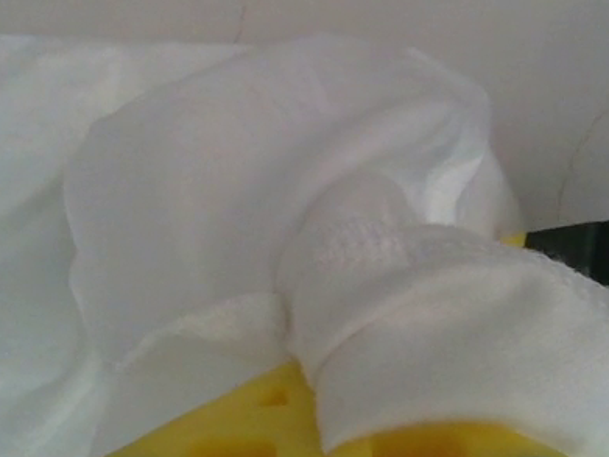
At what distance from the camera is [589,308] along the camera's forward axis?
8.0cm

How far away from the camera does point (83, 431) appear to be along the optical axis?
0.30 metres

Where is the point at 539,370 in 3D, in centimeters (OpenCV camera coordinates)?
(2.8, 1.7, 7.4)

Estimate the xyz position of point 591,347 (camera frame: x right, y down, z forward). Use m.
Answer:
(0.035, 0.015, 0.076)

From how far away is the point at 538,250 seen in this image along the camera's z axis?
1.047 ft

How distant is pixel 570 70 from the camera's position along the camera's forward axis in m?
0.44

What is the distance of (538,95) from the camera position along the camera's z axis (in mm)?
427

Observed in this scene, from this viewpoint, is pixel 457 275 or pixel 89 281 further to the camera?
pixel 89 281

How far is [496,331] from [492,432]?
0.01 metres

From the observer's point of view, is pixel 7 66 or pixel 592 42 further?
pixel 592 42

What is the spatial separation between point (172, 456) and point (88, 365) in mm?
249

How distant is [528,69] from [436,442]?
40.6 cm

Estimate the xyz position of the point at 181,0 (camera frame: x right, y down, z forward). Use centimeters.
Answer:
(-6.8, -12.6, 33.2)

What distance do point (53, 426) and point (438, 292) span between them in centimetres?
25.9

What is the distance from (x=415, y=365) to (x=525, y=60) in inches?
15.83

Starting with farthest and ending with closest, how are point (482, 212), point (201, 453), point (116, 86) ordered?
point (482, 212) > point (116, 86) > point (201, 453)

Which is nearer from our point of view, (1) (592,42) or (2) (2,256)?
(2) (2,256)

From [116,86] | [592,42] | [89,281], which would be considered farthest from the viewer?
[592,42]

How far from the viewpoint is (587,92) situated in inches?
17.60

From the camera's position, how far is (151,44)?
0.32 metres

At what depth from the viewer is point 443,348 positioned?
0.255ft

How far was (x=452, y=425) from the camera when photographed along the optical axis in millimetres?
74
